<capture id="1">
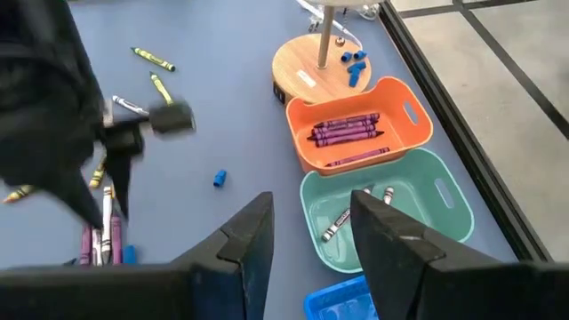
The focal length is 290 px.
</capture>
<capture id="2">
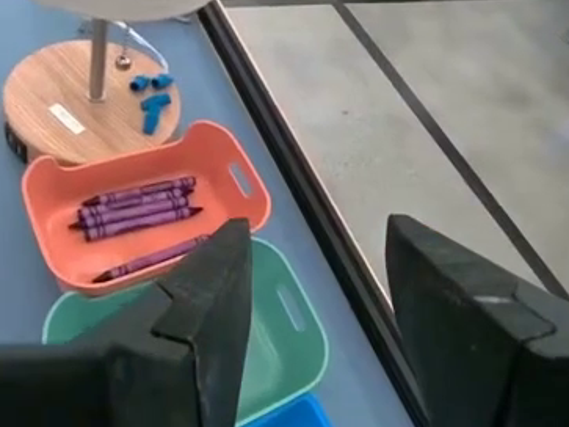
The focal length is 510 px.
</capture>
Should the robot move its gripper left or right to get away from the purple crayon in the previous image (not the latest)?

Left

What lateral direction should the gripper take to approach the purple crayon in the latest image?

Left

